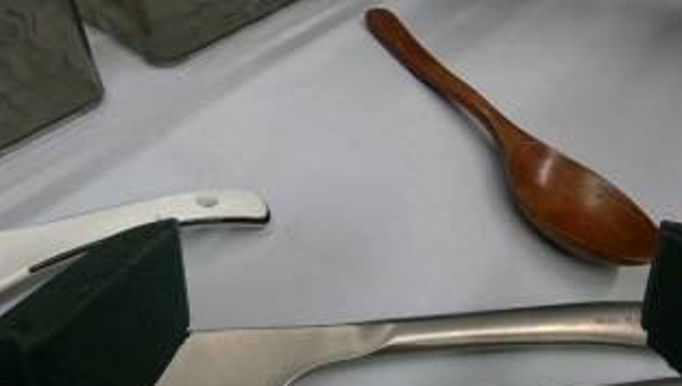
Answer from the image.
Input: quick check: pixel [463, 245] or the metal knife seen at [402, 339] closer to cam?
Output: metal knife seen at [402, 339]
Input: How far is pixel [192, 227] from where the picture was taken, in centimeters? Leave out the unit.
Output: 16.1
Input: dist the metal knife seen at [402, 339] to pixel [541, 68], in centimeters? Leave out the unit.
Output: 18.1
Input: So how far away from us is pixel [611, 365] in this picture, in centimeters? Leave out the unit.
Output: 13.7
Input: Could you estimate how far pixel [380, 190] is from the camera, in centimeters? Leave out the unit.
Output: 18.0
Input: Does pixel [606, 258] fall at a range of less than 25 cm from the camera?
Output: Yep
